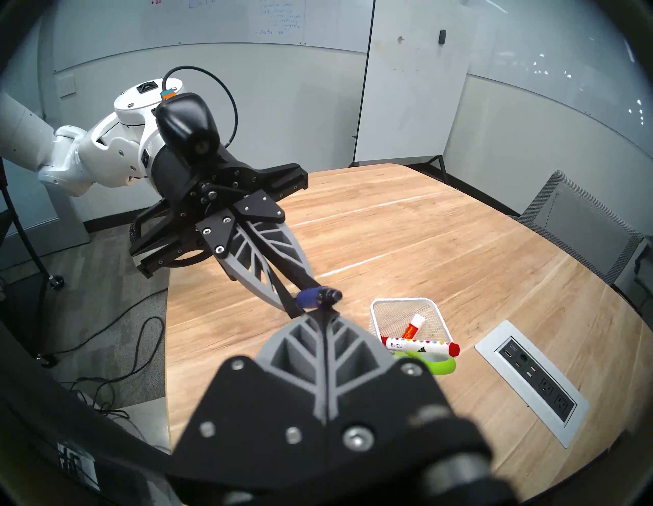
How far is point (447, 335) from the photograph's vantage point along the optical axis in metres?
0.301

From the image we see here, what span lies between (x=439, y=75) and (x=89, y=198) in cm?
307.5

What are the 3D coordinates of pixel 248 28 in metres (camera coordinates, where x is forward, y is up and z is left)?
(1.426, 1.450, 0.496)

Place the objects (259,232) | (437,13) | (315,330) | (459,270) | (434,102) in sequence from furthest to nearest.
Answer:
(434,102) > (437,13) > (459,270) > (259,232) > (315,330)

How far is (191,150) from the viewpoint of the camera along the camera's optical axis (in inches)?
5.72

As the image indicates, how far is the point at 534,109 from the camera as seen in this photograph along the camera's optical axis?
1.786m

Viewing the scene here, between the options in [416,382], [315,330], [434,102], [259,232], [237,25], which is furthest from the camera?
[434,102]

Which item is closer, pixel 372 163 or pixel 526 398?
pixel 526 398

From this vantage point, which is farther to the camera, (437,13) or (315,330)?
(437,13)

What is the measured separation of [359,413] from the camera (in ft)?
0.185

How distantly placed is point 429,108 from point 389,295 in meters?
2.386

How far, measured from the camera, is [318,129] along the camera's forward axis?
2.113 meters

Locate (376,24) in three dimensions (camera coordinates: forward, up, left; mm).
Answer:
(1540, 1586, -380)

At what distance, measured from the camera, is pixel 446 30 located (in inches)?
69.24

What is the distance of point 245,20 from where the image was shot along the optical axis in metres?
1.382

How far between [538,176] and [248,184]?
106.71 inches

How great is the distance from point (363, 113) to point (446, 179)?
1392 millimetres

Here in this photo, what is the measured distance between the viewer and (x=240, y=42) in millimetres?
1465

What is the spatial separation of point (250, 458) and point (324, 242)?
56.8 cm

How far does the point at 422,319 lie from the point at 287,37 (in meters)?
2.034

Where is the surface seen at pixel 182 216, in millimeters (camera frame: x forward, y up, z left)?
(165, 21, 97)

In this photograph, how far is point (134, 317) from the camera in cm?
118.9
